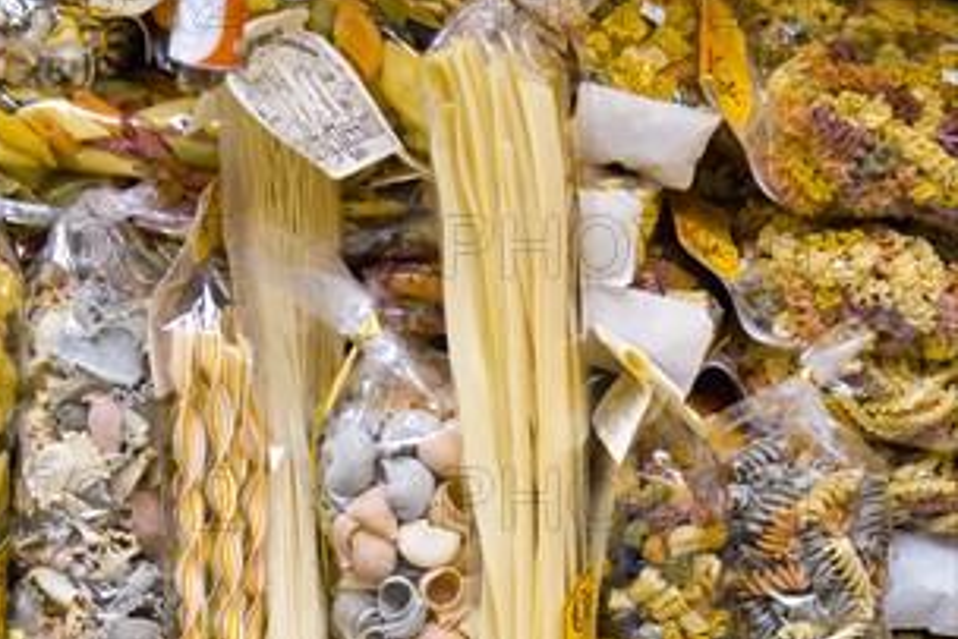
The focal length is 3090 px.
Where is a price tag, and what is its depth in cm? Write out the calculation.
Location: (313, 105)
Edge pixels: (253, 51), (382, 158)
Size in pixels = √((382 − 253)² + (158 − 51)²) = 168 px
True size ≈ 9.2 cm
Depth = focal length × true size / size in pixels = 3090 × 9.2 / 168 = 169.2 cm
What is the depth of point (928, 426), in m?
1.816
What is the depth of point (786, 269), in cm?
181.3
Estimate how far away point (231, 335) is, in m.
1.759
